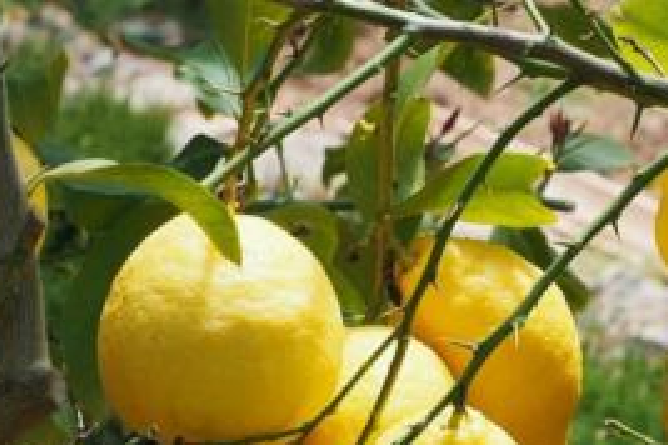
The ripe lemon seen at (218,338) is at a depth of 0.954 metres.
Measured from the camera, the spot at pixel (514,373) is 1.074 metres away.
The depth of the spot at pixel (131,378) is 0.961 metres.
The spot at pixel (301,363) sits 0.971 metres from the camera.
